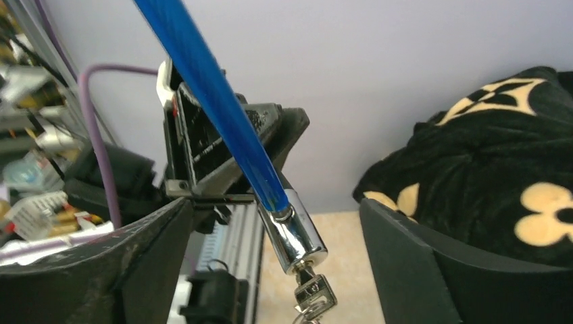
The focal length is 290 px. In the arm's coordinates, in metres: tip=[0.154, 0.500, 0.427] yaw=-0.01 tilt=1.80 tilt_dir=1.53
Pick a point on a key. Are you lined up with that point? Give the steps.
Key: at (314, 294)
Spot straight below the gripper: (280, 210)
Offset right in the image ≈ 0.014 m
Offset up in the image ≈ -0.035 m
Image right, in the arm's axes = (cos(yaw), sin(yaw)) = (cos(-0.01), sin(-0.01)) = (1.000, -0.010)
Image up, in the arm's axes = (-sin(yaw), cos(yaw)) = (0.010, 1.000)
Move = offset right × image right + offset up × image up = 0.014 × (1.000, -0.010) + (-0.035) × (0.010, 1.000) = (0.014, -0.035) m
Target = tip + move = (0.154, 0.500) + (0.014, -0.035) = (0.168, 0.465) m
Distance to move = √(0.014² + (-0.035)²) = 0.038 m
Lined up (within 0.02 m)? 0.038 ≥ 0.02, so no
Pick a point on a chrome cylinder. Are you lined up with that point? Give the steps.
Chrome cylinder: at (297, 229)
Spot straight below the gripper: (280, 210)
Offset right in the image ≈ 0.008 m
Offset up in the image ≈ -0.008 m
Image right, in the arm's axes = (cos(yaw), sin(yaw)) = (cos(-0.01), sin(-0.01)) = (1.000, -0.010)
Image up, in the arm's axes = (-sin(yaw), cos(yaw)) = (0.010, 1.000)
Move = offset right × image right + offset up × image up = 0.008 × (1.000, -0.010) + (-0.008) × (0.010, 1.000) = (0.008, -0.008) m
Target = tip + move = (0.154, 0.500) + (0.008, -0.008) = (0.162, 0.492) m
Distance to move = √(0.008² + (-0.008)²) = 0.011 m
Lined up (within 0.02 m)? 0.011 < 0.02, so yes
